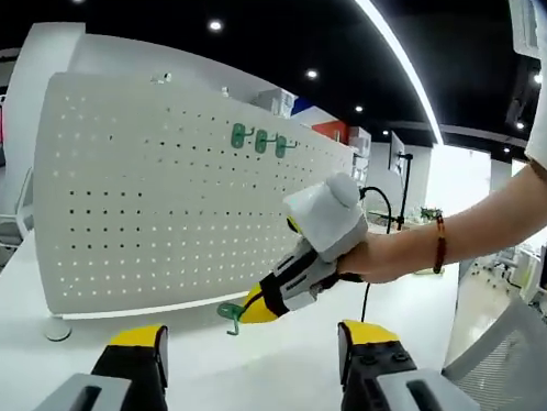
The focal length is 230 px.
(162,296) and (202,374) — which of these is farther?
(162,296)

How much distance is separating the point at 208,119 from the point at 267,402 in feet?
1.341

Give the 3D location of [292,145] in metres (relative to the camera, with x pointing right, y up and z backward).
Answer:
(0.042, 0.125, -0.477)

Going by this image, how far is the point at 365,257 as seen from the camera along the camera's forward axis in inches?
8.94

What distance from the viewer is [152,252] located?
0.319 m

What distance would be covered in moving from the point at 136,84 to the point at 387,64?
3.595 metres

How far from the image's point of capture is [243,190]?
415 mm

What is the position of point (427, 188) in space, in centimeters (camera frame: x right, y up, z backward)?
(380.2, 46.1, -477.2)

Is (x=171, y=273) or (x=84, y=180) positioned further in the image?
(x=171, y=273)

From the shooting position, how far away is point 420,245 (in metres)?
0.216

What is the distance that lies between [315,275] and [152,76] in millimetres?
2927

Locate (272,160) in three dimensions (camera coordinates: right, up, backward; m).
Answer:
(0.000, 0.087, -0.449)

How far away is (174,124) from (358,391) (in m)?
0.357

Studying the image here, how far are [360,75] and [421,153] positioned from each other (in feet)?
9.929

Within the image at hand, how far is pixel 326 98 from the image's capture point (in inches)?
157.77

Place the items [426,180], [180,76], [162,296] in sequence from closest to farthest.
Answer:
[162,296], [180,76], [426,180]

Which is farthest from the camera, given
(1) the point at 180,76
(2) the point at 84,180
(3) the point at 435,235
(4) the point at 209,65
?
(4) the point at 209,65

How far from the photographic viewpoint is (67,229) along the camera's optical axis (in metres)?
0.223

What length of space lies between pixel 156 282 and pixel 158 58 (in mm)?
2925

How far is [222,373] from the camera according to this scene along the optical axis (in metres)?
0.239

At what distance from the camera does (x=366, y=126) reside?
5024 millimetres

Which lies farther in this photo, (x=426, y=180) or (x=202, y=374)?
(x=426, y=180)

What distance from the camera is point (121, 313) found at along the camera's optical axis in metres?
0.295
